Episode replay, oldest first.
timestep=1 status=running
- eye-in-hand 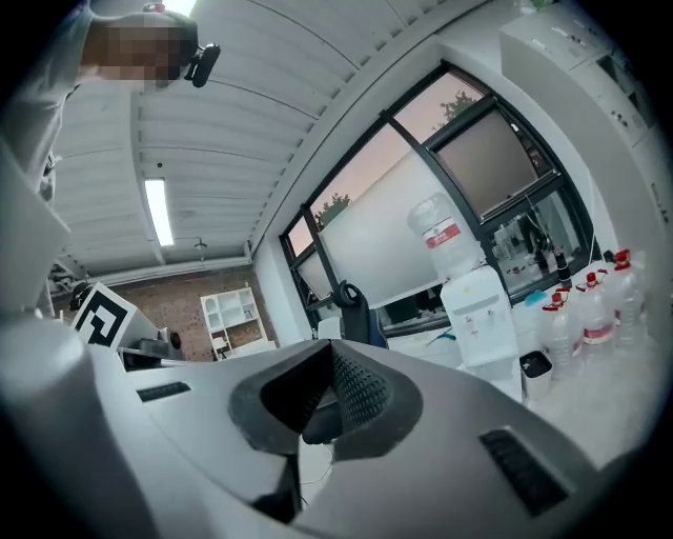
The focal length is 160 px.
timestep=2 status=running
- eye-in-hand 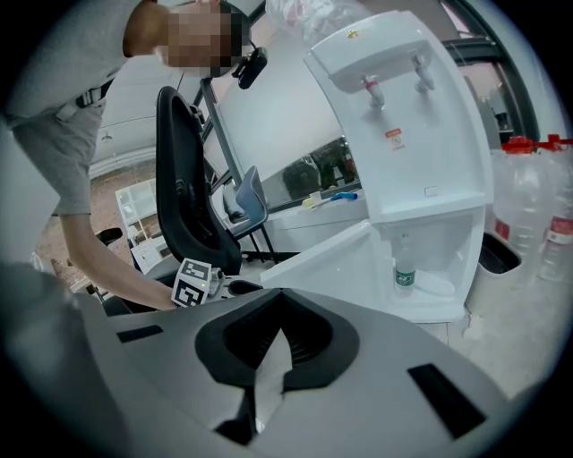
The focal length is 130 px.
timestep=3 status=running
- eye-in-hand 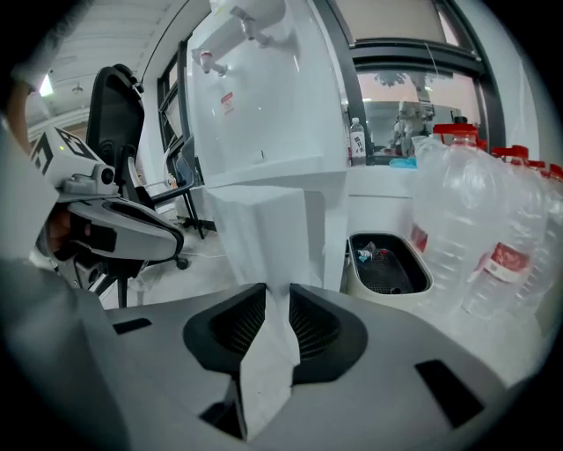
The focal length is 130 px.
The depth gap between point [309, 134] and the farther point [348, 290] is 0.1 m.
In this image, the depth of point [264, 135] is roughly 0.2 m.
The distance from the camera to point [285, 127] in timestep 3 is 0.2 m.
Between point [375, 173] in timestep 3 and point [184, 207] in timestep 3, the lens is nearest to point [375, 173] in timestep 3.
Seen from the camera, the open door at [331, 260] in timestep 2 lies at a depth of 0.3 m.
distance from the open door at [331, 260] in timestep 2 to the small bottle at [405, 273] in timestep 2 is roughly 0.3 m
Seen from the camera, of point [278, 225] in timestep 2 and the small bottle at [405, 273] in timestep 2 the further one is point [278, 225] in timestep 2.
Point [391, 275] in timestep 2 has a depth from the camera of 0.3 m.
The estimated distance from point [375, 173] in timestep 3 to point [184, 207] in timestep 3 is 1.6 m.
